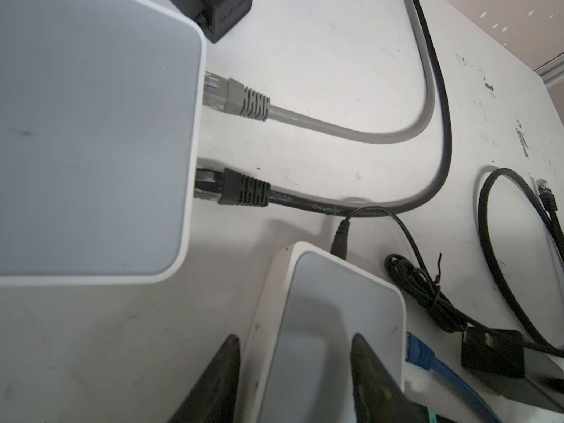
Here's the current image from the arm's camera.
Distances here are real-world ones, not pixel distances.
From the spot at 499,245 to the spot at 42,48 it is three hundred thirty-three millimetres.
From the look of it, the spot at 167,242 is eighty-two millimetres from the camera.
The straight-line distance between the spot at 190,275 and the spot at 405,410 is eighty-four millimetres.
